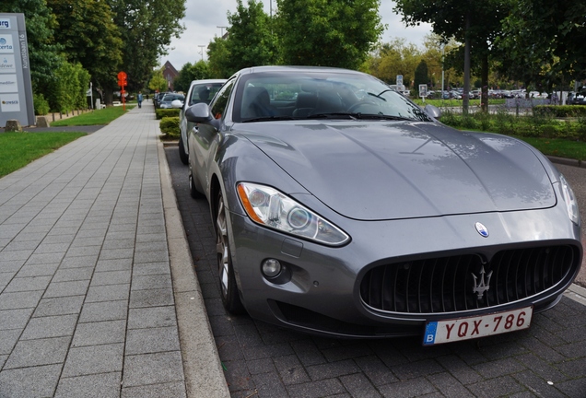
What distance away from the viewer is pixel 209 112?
15.3 ft

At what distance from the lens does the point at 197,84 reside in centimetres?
1156

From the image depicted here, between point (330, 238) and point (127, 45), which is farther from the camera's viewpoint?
point (127, 45)

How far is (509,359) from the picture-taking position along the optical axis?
2.79 m

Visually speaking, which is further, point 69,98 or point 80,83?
point 80,83

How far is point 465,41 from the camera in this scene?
20.2 metres

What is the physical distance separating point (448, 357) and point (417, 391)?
1.31ft

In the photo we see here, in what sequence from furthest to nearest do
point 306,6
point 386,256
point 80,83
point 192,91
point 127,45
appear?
point 127,45
point 80,83
point 306,6
point 192,91
point 386,256

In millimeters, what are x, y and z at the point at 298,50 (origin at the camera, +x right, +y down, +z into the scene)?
(272, -7976, 28438)

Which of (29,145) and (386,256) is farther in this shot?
(29,145)

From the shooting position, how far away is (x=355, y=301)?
2.46 meters

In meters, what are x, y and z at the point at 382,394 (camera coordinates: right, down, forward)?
(0.42, 0.92, 2.49)

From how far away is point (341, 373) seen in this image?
2.69 meters

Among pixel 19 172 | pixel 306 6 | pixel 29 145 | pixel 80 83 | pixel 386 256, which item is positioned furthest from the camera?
pixel 80 83

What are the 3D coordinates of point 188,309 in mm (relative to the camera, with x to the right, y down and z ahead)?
(-655, 690, 3324)

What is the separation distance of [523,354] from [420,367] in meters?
0.59

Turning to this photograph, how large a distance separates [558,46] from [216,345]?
11.6 m

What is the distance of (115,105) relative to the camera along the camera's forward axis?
225 ft

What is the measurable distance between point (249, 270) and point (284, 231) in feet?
1.07

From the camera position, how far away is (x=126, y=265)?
4.18 m

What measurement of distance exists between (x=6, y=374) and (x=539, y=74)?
628 inches

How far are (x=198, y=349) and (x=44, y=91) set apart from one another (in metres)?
29.7

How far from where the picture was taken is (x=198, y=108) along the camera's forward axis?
15.2 feet
